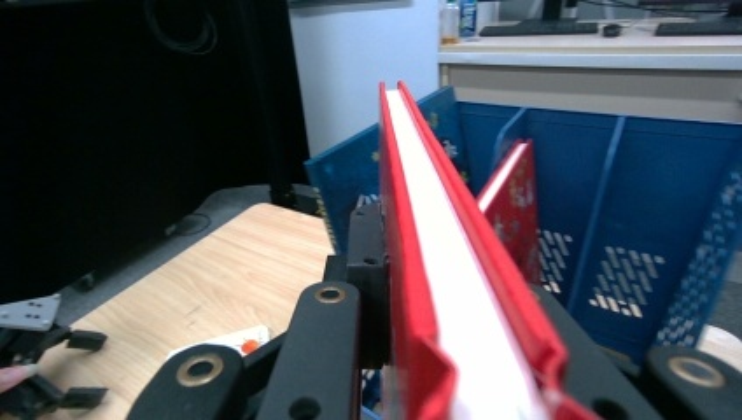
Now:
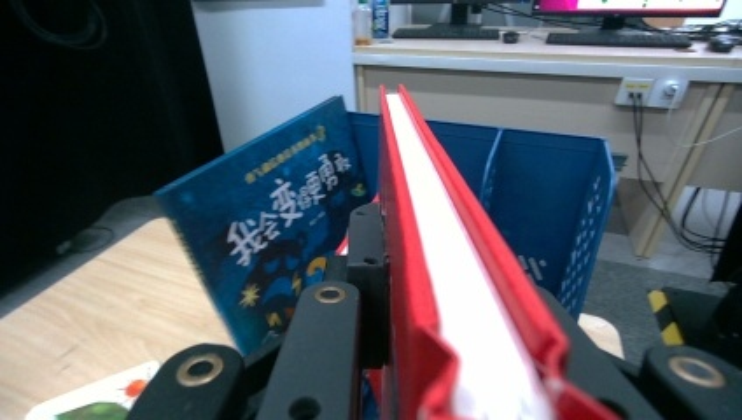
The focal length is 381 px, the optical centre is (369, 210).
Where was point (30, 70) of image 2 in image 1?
[156, 74]
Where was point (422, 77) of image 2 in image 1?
[510, 75]
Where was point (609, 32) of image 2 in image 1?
[736, 19]
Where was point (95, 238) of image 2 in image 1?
[195, 224]
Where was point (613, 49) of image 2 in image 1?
[738, 39]
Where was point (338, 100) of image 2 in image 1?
[449, 90]
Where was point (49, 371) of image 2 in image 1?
[180, 325]
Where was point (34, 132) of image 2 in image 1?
[155, 127]
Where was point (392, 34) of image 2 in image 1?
[479, 32]
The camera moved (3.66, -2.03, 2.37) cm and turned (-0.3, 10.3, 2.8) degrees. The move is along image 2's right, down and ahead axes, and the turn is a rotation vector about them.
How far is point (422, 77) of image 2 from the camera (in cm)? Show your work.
Match in image 1: (510, 75)
Lens distortion: small
With the camera's turn undone = (510, 75) rotated by (0.3, -10.3, -2.8) degrees = (430, 74)
Disparity in x = 430 - 422 = 8 px, too small to triangulate
Depth by eye ≈ 142.5 cm
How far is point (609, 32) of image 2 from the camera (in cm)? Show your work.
Match in image 1: (736, 19)
Lens distortion: small
With the camera's turn undone = (736, 19) rotated by (0.3, -10.3, -2.8) degrees = (615, 28)
Disparity in x = 615 - 609 = 6 px, too small to triangulate
Depth by eye ≈ 145.6 cm
